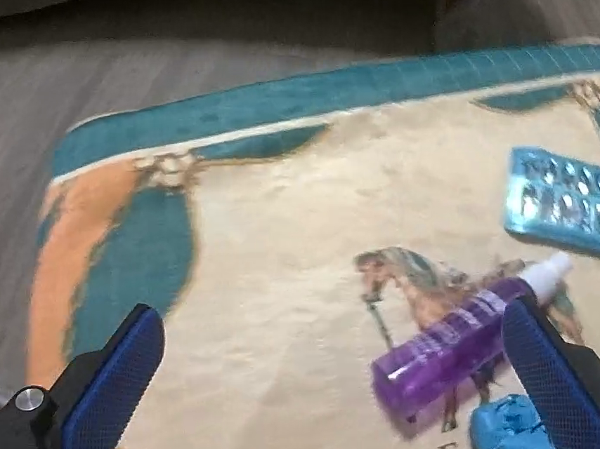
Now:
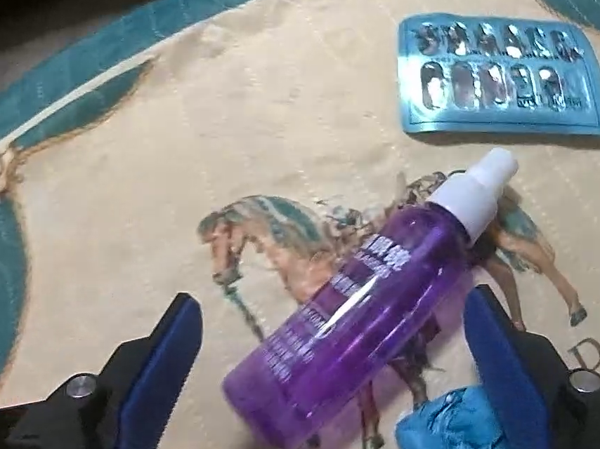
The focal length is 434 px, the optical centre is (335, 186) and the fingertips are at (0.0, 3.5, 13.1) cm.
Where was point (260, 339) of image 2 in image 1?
[389, 343]
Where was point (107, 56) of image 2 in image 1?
[290, 108]
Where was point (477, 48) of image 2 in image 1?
[560, 180]
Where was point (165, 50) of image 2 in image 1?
[340, 120]
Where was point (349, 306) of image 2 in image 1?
[470, 330]
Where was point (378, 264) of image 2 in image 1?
[488, 307]
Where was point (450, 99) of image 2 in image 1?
[537, 213]
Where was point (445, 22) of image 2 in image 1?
[542, 157]
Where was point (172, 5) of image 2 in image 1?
[347, 84]
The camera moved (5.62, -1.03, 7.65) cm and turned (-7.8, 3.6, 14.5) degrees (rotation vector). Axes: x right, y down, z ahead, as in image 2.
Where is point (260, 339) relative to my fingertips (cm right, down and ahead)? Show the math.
Same point in image 1: (389, 343)
Lens distortion: too large to triangulate
Depth ≈ 14.6 cm
Right of the camera ≈ -2.7 cm
Down from the camera ≈ 5.5 cm
From the fingertips = (right, down, depth) - fingertips = (-2.7, 5.5, 14.6) - (0.0, 3.5, 13.1) = (-2.7, 2.0, 1.5) cm
Between the fingers? no
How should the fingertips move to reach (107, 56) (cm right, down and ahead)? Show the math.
Same point in image 1: (290, 108)
Lens distortion: too large to triangulate
Depth ≈ 20.4 cm
Right of the camera ≈ -12.3 cm
Down from the camera ≈ -7.0 cm
From the fingertips = (right, down, depth) - fingertips = (-12.3, -7.0, 20.4) - (0.0, 3.5, 13.1) = (-12.3, -10.5, 7.3) cm
Between the fingers? no
